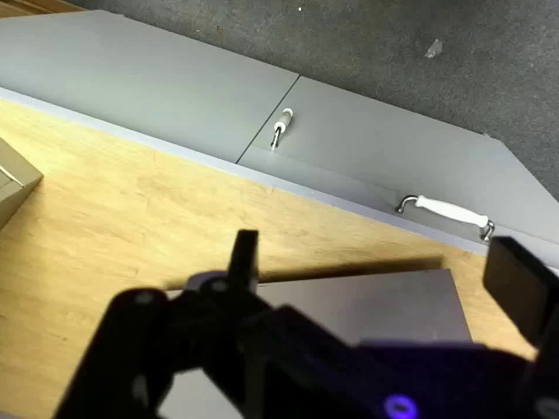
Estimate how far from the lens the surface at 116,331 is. ~10.2 centimeters
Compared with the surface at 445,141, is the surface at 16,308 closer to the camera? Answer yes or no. Yes
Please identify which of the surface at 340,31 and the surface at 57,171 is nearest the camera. The surface at 57,171
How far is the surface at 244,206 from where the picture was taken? ~58.2 centimeters
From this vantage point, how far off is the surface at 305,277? ~61.4 centimeters
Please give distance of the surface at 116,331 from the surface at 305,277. ~52.2 centimeters
